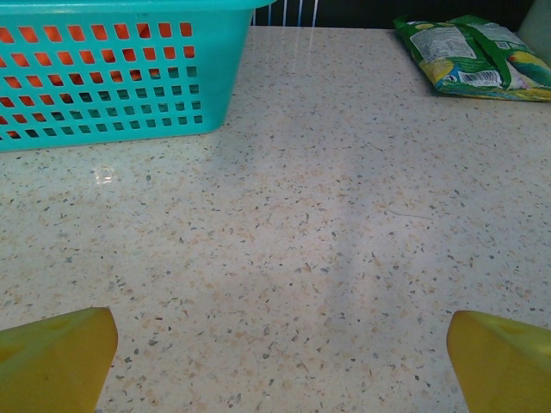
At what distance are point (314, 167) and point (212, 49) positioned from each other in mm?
102

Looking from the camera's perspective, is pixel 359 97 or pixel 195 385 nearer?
pixel 195 385

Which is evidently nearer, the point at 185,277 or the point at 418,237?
the point at 185,277

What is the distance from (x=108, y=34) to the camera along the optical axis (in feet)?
0.542

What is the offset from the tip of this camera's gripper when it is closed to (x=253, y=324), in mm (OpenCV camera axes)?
(-12, 24, 71)

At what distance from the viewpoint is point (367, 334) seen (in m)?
0.164

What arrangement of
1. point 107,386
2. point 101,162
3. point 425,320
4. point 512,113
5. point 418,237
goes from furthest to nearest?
point 512,113 → point 101,162 → point 418,237 → point 425,320 → point 107,386

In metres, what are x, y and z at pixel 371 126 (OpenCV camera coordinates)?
(0.079, -0.065, 0.274)

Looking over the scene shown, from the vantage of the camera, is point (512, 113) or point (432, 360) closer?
point (432, 360)

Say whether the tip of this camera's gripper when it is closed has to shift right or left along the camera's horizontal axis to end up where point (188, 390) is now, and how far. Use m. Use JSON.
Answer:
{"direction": "left", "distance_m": 0.039}

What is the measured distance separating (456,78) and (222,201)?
9.46 inches

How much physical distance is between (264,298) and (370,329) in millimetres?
55

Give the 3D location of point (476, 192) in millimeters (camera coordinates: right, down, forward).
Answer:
(140, -10, 232)

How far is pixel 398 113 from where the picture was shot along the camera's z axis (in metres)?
0.289

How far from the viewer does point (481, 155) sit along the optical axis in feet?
0.850

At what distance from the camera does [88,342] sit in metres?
0.082

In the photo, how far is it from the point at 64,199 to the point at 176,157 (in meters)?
0.075

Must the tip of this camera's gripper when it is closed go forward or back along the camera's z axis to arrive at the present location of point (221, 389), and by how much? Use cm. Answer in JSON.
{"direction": "forward", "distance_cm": 5.2}

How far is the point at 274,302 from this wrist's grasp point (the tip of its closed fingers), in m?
0.081

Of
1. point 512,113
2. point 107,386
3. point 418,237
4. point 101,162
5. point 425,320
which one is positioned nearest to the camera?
point 107,386

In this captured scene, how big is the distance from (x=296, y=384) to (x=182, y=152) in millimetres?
168

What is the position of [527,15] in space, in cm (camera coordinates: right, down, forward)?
(28.3, -21.5, 37.4)

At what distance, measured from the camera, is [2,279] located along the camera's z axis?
171 mm

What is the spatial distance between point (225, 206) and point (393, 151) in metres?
0.137

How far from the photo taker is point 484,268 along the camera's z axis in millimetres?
193

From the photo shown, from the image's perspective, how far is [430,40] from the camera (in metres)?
0.338

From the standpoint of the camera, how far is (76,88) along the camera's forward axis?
0.631ft
